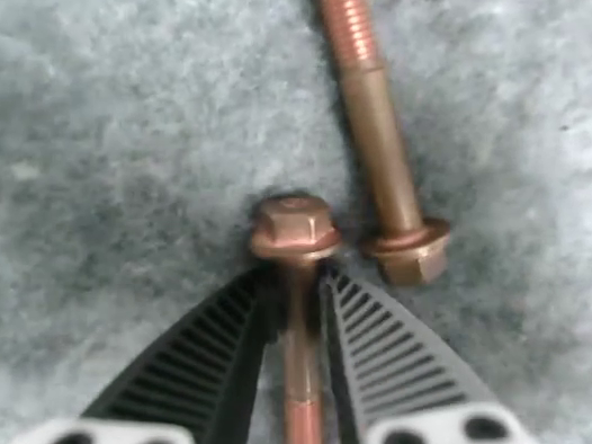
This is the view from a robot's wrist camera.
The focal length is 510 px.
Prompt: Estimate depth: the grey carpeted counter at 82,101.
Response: Approximately 13 cm.

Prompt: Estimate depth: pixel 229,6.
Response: Approximately 12 cm.

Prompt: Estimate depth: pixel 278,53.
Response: Approximately 12 cm.

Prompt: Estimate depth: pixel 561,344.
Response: Approximately 15 cm.

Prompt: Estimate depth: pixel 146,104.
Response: Approximately 13 cm.

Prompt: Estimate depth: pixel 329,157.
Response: Approximately 13 cm.

